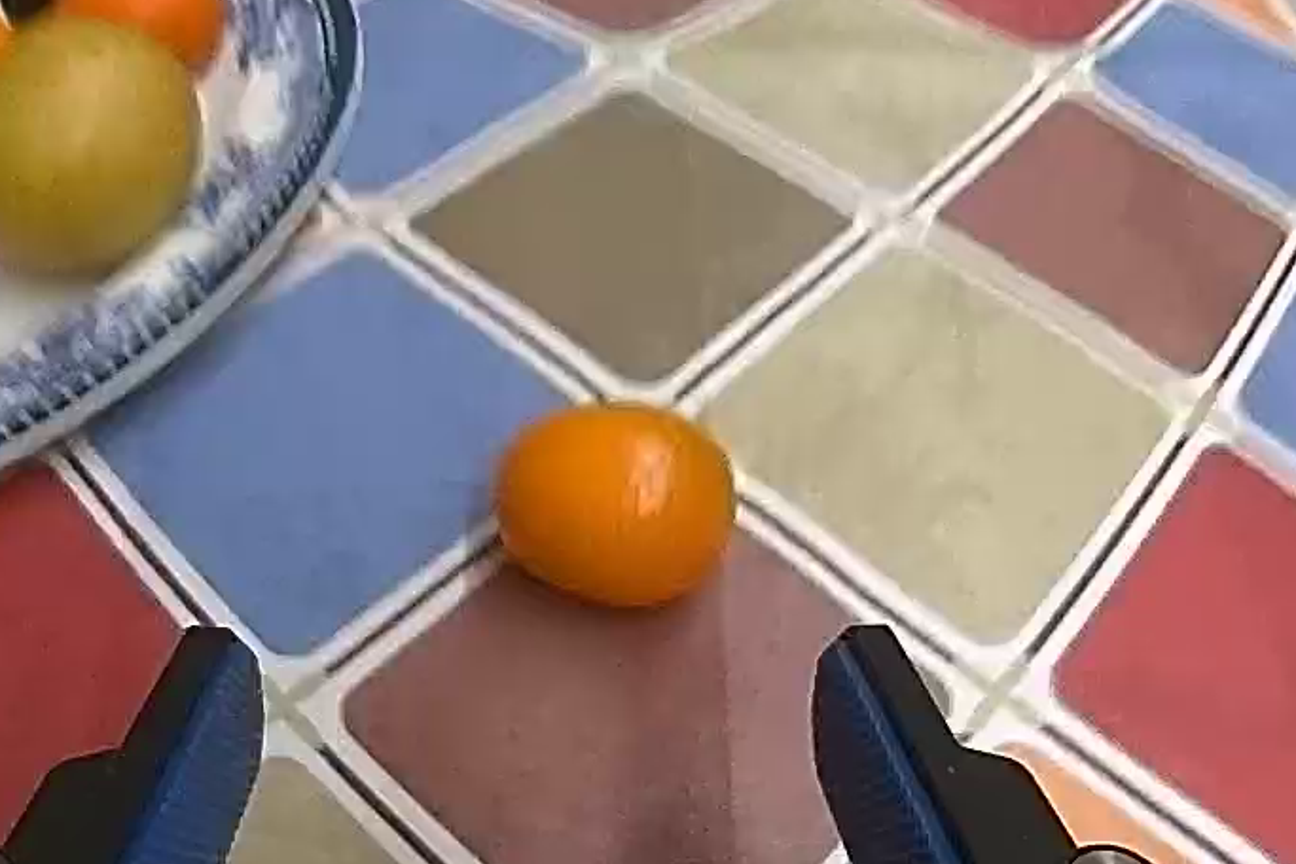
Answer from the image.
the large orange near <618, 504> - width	0.034 metres
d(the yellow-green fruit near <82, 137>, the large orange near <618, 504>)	0.116 metres
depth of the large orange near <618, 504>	0.162 metres
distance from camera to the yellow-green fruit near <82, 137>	0.198 metres
